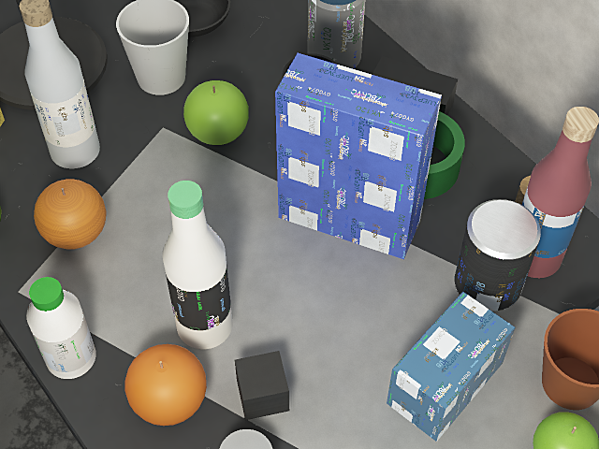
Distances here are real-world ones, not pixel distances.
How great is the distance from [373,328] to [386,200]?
0.14 metres

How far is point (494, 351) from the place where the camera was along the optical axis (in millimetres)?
969

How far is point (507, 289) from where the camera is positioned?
104.5 centimetres

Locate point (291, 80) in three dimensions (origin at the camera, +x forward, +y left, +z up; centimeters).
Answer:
(98.9, 0.8, 14.1)

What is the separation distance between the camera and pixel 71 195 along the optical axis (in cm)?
108.3

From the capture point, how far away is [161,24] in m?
1.26

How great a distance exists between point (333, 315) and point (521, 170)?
303 mm

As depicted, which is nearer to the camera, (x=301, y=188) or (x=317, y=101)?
(x=317, y=101)

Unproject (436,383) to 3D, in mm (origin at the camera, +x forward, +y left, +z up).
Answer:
(948, -129, -150)

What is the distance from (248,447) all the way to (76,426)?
18.5cm

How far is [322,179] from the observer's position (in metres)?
1.06

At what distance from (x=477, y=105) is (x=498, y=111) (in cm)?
4.6

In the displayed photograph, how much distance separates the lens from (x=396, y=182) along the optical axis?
1019 millimetres

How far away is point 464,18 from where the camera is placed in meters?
1.48

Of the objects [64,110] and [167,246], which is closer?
[167,246]

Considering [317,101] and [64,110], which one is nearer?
[317,101]

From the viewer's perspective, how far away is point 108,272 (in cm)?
111.1
